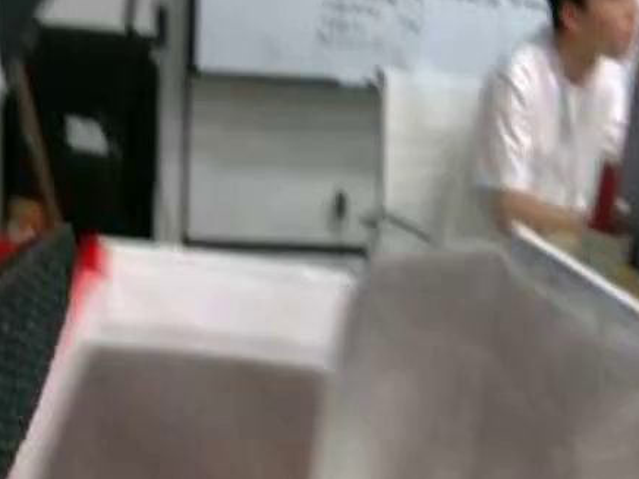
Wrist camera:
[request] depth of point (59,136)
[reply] 2.40 meters
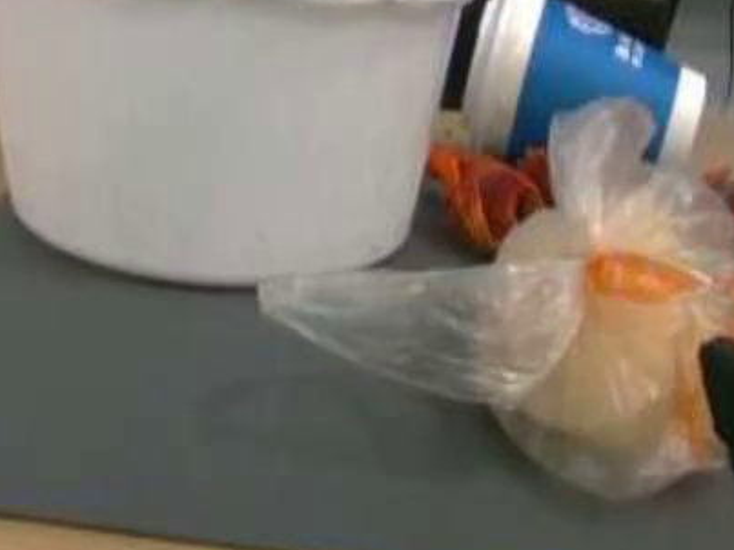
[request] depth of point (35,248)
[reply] 0.36 meters
